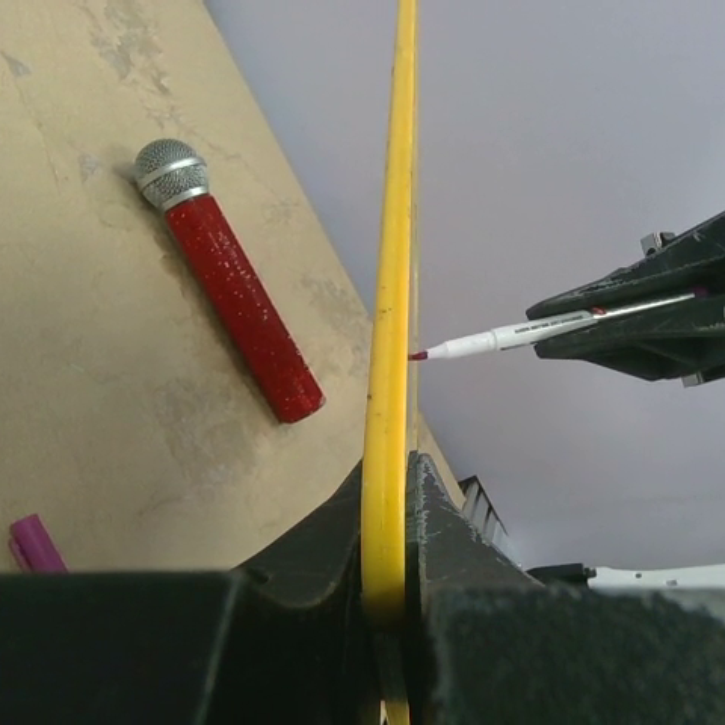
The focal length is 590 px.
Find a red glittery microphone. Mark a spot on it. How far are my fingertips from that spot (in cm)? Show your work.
Where the fingertips would meet: pixel (401, 464), depth ≈ 14.8 cm
Red glittery microphone: pixel (171, 172), depth ≈ 41.5 cm
Ahead = object depth - fingertip depth = 41.5 - 14.8 = 26.7 cm
Right of the fingertips ≈ -17.8 cm
Down from the fingertips ≈ -16.2 cm
Distance = sqrt(ahead^2 + right^2 + down^2) = sqrt(26.7^2 + (-17.8)^2 + (-16.2)^2) = 35.9 cm
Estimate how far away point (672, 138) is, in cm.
63.5
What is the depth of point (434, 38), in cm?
66.3
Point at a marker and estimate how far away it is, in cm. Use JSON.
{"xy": [526, 333], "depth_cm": 25.0}
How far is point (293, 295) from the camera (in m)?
0.583
